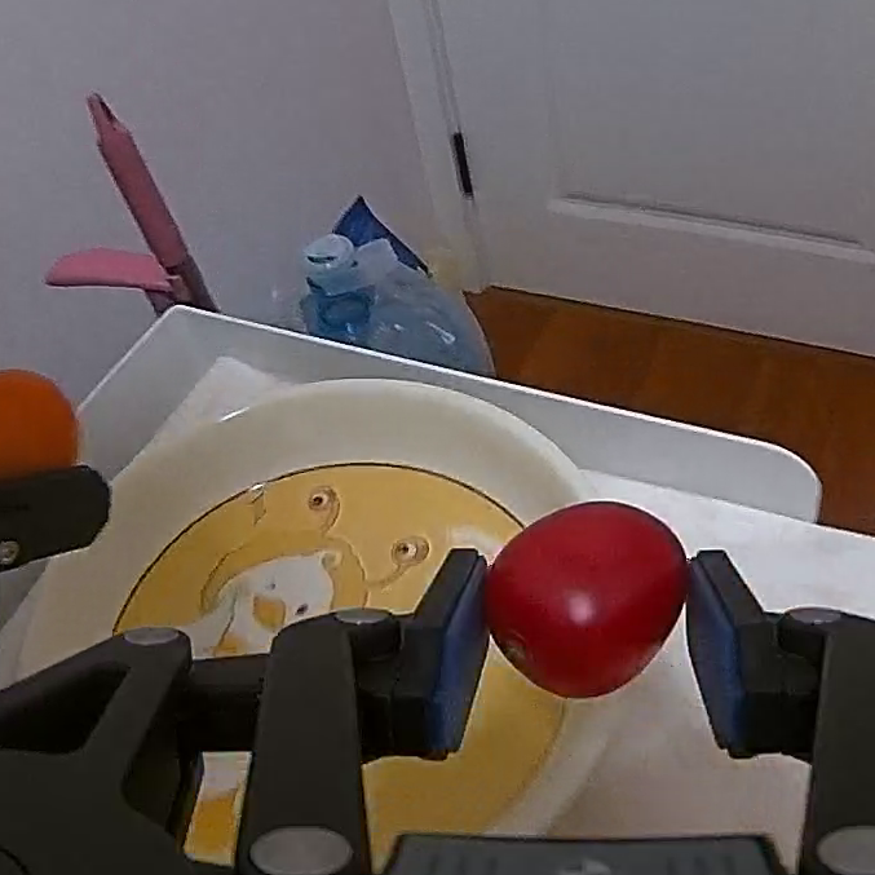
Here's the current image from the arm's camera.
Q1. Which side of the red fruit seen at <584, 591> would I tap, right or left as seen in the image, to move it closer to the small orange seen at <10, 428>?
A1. Right.

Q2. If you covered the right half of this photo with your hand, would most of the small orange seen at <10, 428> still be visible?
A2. Yes.

